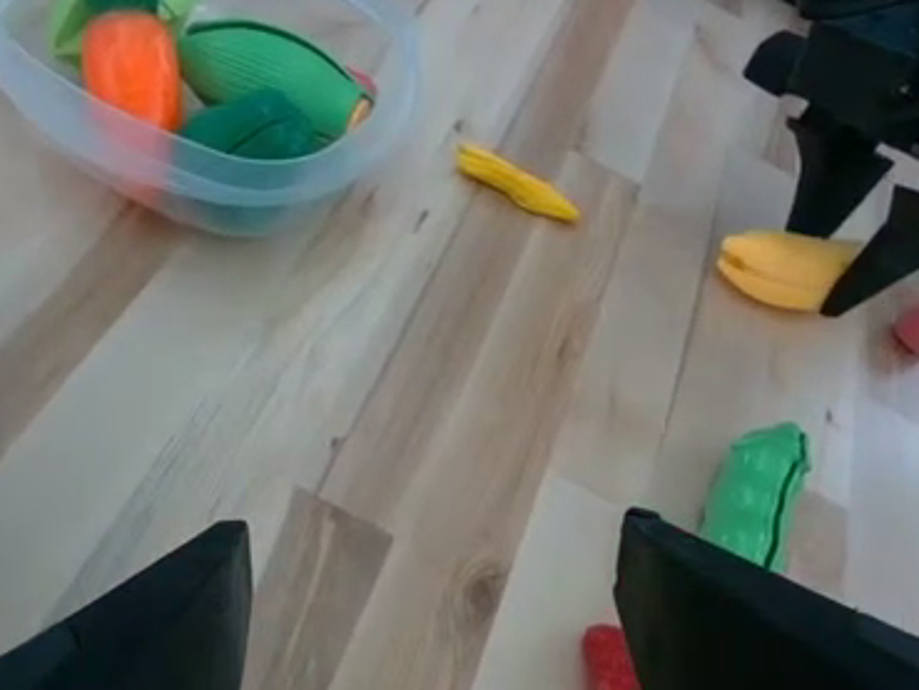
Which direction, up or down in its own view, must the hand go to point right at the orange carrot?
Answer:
up
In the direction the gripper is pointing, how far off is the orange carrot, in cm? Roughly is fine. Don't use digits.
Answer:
twenty-five centimetres
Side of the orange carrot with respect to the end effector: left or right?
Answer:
left
